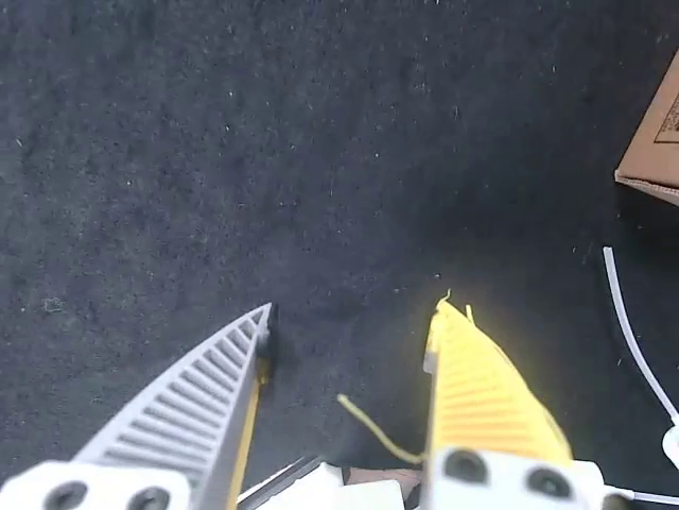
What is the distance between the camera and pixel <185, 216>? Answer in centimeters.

20.4 centimeters

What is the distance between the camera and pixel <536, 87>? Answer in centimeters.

18.8 centimeters

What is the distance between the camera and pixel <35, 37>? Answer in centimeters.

18.8 centimeters

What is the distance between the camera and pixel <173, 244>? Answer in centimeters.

20.7 centimeters

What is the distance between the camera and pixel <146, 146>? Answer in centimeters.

19.7 centimeters

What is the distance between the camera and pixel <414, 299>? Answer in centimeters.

21.0 centimeters

